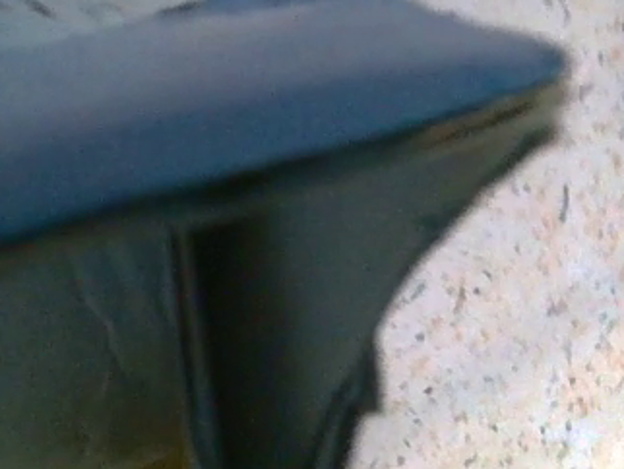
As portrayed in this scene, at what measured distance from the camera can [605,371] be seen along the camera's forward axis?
0.651ft

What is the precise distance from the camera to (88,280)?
106mm

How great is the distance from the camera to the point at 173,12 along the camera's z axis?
10.2cm

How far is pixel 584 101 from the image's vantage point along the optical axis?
6.34 inches

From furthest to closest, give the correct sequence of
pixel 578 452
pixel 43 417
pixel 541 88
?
1. pixel 578 452
2. pixel 541 88
3. pixel 43 417

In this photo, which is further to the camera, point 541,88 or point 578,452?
point 578,452

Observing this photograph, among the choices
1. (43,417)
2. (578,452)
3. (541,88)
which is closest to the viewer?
(43,417)

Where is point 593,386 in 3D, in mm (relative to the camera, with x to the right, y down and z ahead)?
(70, 38, 197)

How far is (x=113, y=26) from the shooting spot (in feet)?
0.320

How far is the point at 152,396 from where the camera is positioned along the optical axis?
119 millimetres

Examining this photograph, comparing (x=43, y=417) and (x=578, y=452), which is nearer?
(x=43, y=417)

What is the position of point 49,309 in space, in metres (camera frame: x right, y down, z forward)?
(-0.037, 0.010, 0.104)

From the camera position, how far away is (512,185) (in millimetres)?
155

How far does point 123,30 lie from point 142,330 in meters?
0.045

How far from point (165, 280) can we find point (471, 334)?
74 mm

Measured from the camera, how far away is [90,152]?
8.1 cm

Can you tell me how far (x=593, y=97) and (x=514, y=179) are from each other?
2.6cm

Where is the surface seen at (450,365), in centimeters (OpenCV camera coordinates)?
(2.8, 2.7, 16.1)

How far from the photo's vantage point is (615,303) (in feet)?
0.629

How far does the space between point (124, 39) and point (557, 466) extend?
0.156 m

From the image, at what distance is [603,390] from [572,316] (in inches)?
1.21

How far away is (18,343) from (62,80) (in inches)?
1.49
